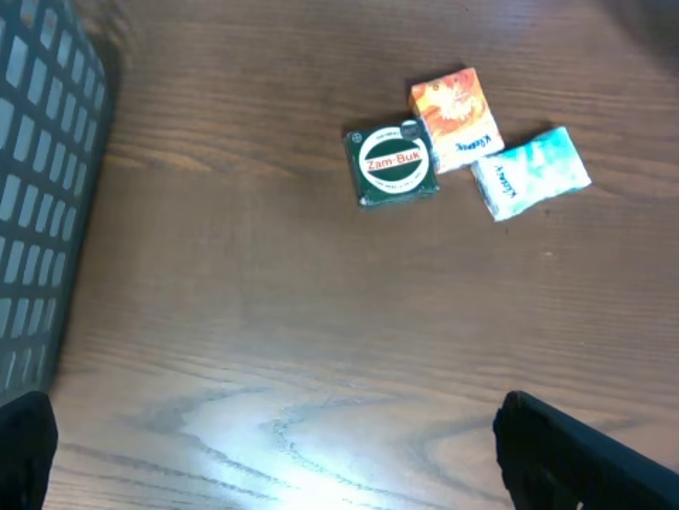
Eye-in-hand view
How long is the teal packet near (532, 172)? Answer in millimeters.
I'd guess 76 mm.
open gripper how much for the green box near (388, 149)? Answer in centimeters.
6.6 cm or so.
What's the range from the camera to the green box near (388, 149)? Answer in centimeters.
Looks like 37.3 cm.
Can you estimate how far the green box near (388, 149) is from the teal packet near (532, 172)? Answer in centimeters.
Somewhere around 11.1 cm.
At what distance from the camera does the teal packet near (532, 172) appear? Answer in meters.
It's 0.354 m away.
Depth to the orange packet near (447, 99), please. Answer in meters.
Looks like 0.372 m.
